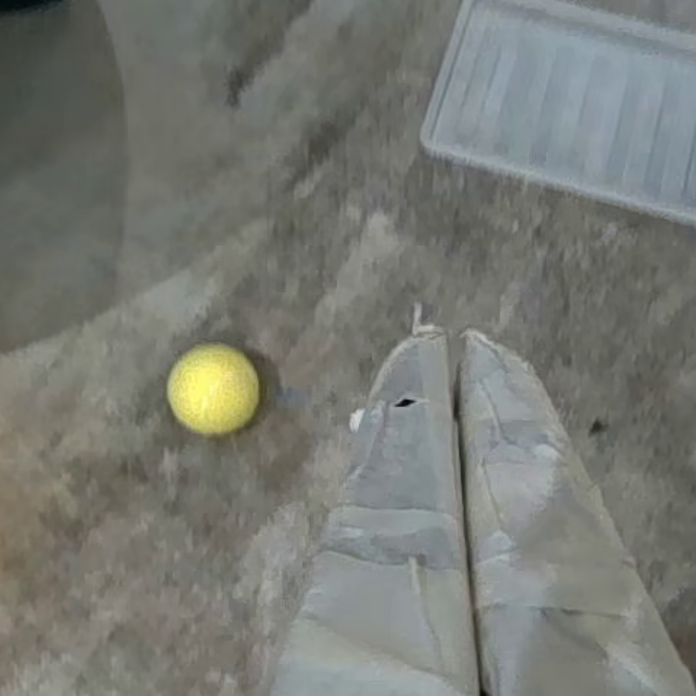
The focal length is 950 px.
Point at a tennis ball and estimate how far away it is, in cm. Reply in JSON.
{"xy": [215, 387], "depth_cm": 67.5}
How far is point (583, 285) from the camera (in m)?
0.77
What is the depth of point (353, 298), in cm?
76.3
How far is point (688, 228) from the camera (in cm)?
78.9
